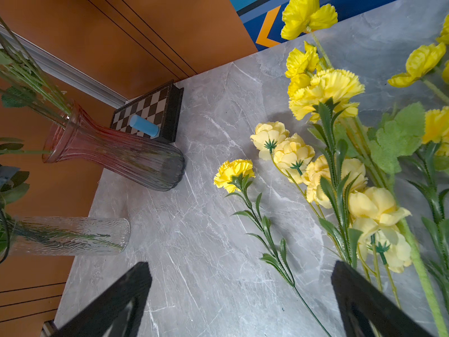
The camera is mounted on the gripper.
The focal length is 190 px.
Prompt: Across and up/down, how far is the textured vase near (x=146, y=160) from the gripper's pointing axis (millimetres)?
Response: left: 186, then down: 70

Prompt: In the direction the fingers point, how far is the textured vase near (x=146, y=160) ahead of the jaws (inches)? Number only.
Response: 10.5

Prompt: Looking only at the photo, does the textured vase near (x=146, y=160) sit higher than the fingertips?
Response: yes

